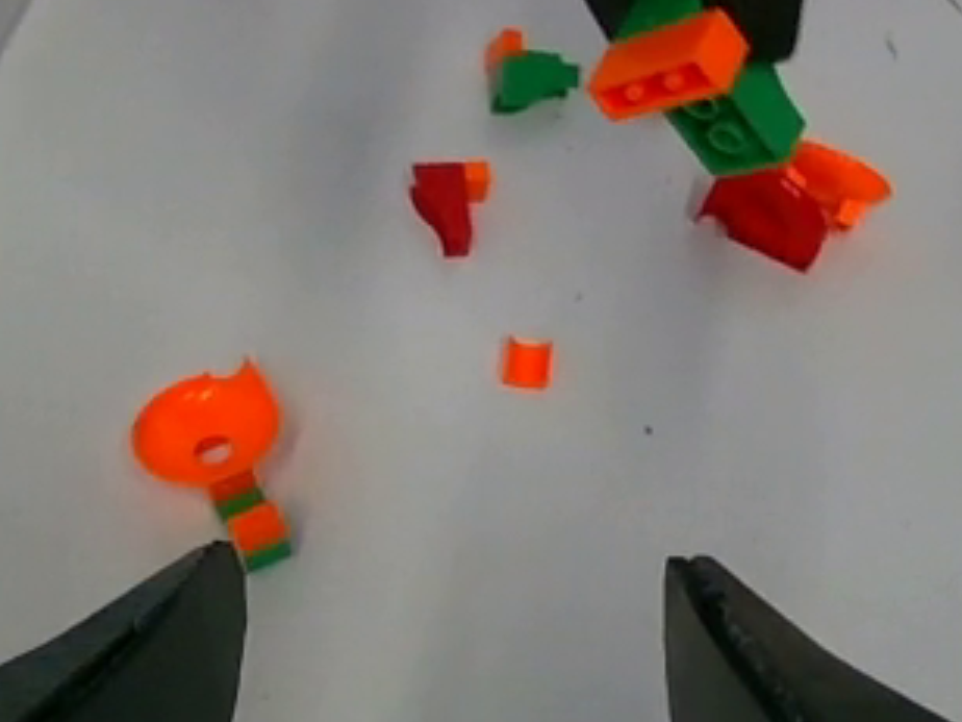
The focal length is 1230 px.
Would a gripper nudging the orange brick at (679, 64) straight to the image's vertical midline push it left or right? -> left
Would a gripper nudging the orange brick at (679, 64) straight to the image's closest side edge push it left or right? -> right
